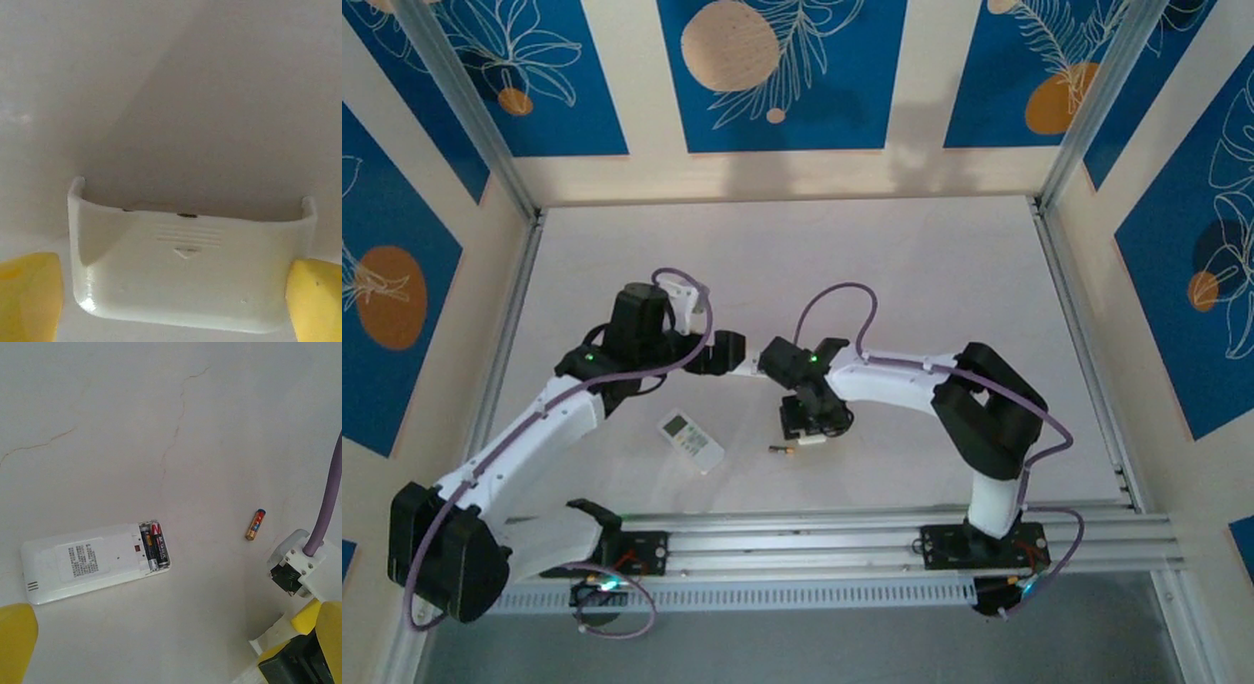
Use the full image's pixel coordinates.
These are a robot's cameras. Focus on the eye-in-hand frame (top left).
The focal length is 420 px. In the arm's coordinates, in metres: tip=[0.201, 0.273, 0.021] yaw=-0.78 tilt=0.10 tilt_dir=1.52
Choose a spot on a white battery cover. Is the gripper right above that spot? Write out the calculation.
White battery cover: pixel (190, 284)
Going straight down, the gripper lands at: (178, 274)
Offset right in the image: about 0.003 m
Offset up in the image: about -0.001 m
Image right, in the arm's axes = (cos(yaw), sin(yaw)) = (cos(-0.78), sin(-0.78)) = (0.711, -0.703)
Image up, in the arm's axes = (-sin(yaw), cos(yaw)) = (0.703, 0.711)
Move = offset right * image right + offset up * image up = 0.003 * (0.711, -0.703) + (-0.001) * (0.703, 0.711) = (0.001, -0.003) m
Target = tip + move = (0.201, 0.273) + (0.001, -0.003) = (0.202, 0.270) m
Distance to move = sqrt(0.001^2 + (-0.003)^2) = 0.003 m
Lined up (within 0.02 m)? 0.003 < 0.02, so yes
